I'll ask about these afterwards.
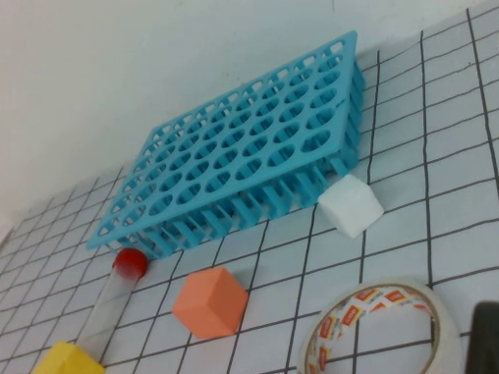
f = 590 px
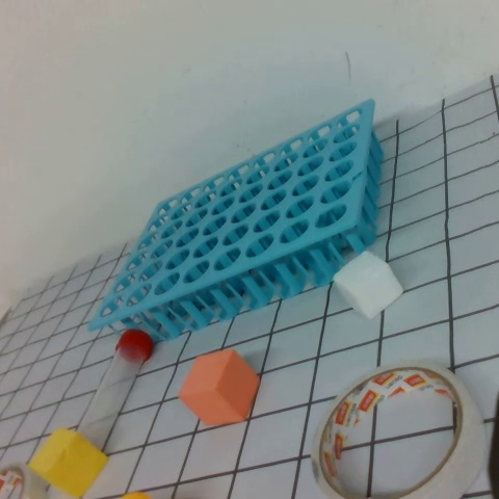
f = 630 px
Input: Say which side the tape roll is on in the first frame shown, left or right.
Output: Right.
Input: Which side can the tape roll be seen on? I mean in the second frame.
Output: Right.
